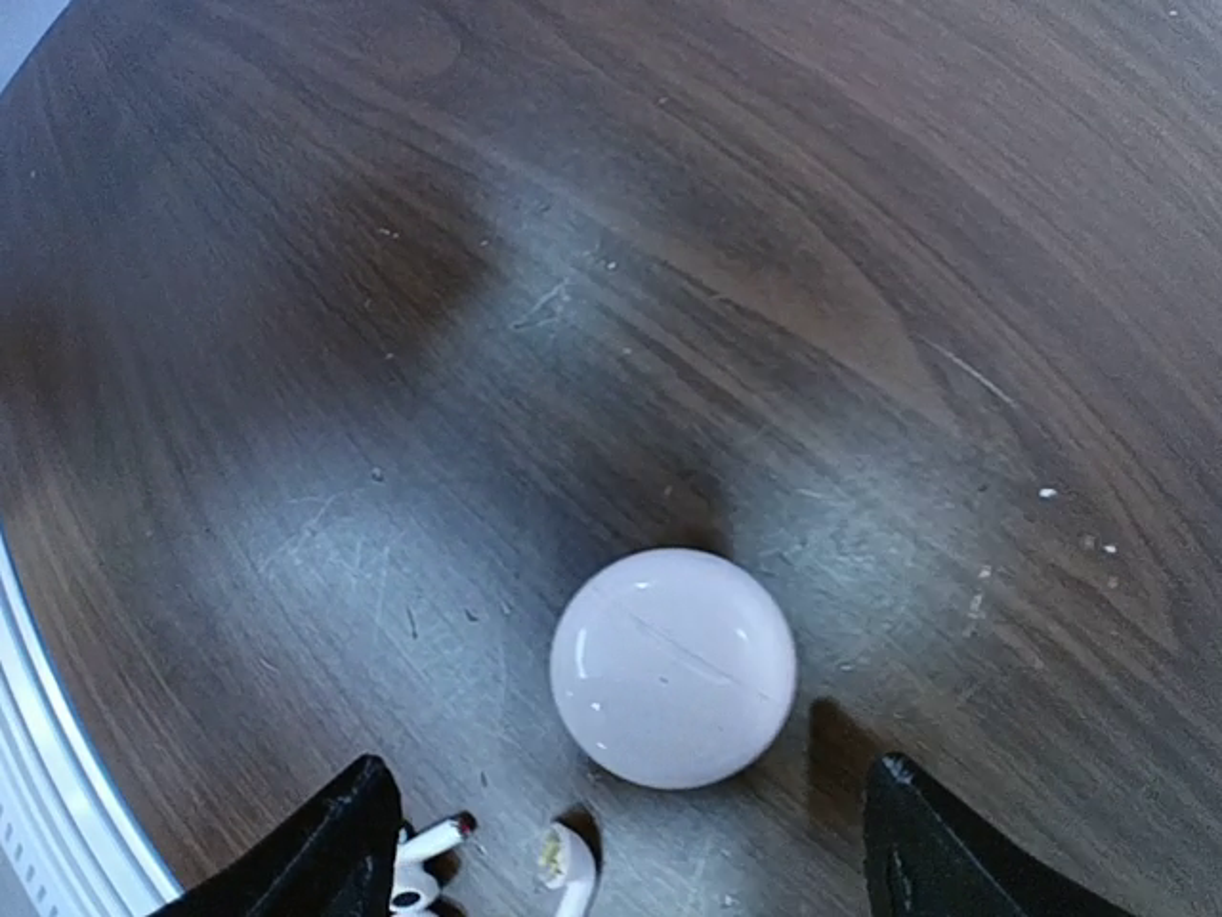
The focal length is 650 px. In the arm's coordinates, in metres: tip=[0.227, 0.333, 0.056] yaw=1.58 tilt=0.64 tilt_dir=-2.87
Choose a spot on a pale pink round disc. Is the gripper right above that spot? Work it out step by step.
Pale pink round disc: pixel (673, 648)
Spot straight below the gripper: (657, 759)
Error right in the image ≈ 0.004 m
Error up in the image ≈ 0.023 m
Image right, in the arm's axes = (cos(yaw), sin(yaw)) = (cos(1.58), sin(1.58)) = (-0.009, 1.000)
Image up, in the arm's axes = (-sin(yaw), cos(yaw)) = (-1.000, -0.009)
Move = error right × image right + error up × image up = 0.004 × (-0.009, 1.000) + 0.023 × (-1.000, -0.009) = (-0.023, 0.004) m
Goal = tip + move = (0.227, 0.333) + (-0.023, 0.004) = (0.204, 0.337) m
Distance to move = √((-0.023)² + 0.004²) = 0.023 m
Lined up (within 0.02 m)? 0.023 ≥ 0.02, so no
